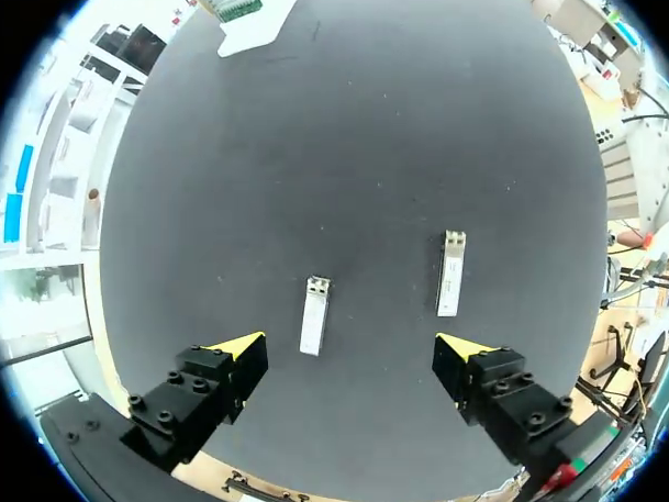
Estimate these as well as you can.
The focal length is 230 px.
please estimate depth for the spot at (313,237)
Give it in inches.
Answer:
approx. 6.1 in
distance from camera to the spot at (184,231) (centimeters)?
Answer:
approx. 18.0 cm
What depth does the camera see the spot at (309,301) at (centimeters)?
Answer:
approx. 15.1 cm
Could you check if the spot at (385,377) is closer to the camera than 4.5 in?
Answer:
no
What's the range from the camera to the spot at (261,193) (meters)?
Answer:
approx. 0.164 m
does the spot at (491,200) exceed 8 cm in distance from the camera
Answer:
yes
